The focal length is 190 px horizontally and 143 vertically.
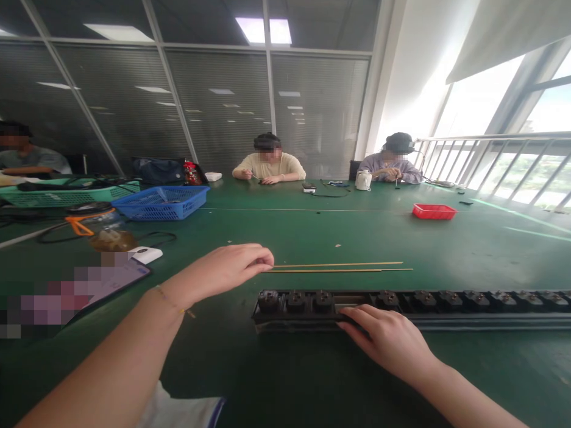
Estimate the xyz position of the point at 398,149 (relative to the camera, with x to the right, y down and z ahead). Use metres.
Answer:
(0.817, -0.619, 1.287)

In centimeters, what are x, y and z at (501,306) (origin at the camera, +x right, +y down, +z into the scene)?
(102.4, 58.6, 75.2)

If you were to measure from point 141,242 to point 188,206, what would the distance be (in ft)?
0.861

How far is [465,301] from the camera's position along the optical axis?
782 mm

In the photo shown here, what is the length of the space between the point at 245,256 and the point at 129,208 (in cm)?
78.6

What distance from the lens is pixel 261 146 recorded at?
1481 mm

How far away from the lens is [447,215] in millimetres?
710

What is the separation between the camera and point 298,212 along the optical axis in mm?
845

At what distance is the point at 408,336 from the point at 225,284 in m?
0.234

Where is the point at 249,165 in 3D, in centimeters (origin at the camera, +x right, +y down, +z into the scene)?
(-29.0, -55.2, 171.8)

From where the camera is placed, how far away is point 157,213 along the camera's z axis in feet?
2.608

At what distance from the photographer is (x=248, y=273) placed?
10.12 inches

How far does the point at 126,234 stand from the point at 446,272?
1.239 meters

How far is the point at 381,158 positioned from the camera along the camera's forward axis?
1486mm

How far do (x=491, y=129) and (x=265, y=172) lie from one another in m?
1.980

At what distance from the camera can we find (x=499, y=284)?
2.553ft

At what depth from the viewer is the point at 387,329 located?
212mm
